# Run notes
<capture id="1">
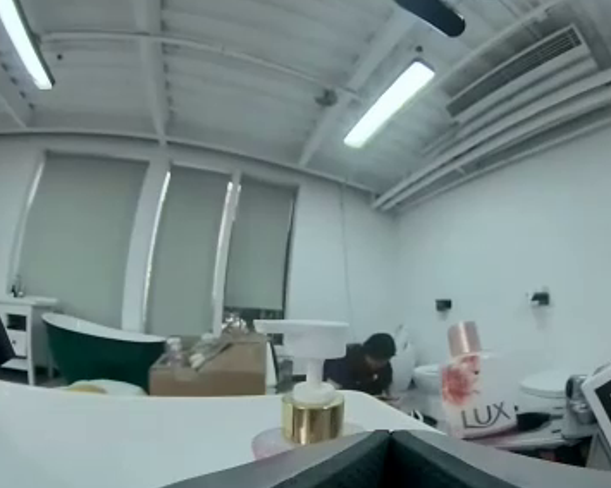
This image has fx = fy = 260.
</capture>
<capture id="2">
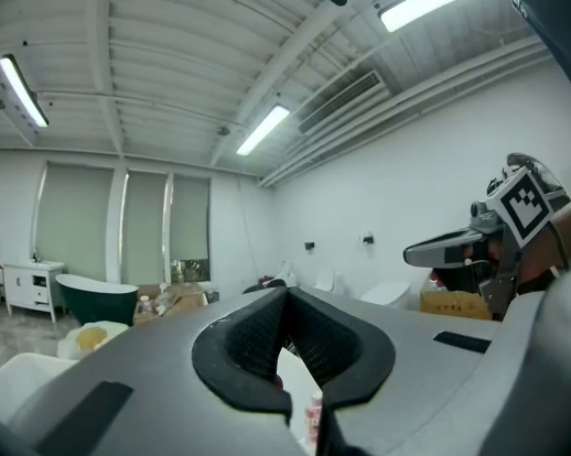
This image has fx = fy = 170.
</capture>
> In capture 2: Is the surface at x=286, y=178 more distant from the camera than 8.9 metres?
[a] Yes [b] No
b
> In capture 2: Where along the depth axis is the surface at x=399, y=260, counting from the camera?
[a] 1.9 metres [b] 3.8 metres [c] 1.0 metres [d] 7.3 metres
a
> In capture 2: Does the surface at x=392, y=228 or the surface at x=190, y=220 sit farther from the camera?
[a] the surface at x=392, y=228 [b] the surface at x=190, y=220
b
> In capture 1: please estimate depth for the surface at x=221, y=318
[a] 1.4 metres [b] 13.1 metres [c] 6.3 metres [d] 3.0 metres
d
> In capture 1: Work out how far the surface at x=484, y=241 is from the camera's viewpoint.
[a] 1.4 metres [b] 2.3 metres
b
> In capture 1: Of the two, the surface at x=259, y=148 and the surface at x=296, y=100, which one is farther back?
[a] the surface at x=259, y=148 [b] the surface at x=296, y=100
a
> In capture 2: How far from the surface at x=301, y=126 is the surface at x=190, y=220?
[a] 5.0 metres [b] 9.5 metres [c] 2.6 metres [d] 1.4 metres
c
